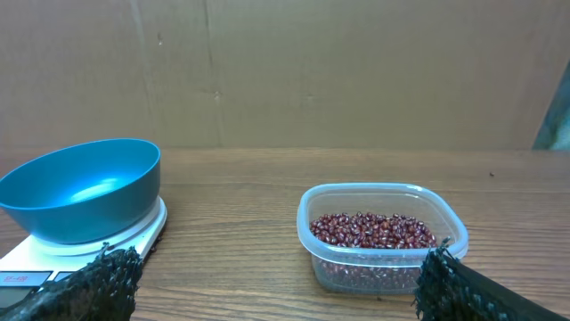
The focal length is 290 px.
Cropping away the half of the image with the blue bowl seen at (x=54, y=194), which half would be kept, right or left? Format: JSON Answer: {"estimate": "right"}
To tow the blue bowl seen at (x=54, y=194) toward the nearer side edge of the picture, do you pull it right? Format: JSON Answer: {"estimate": "no"}
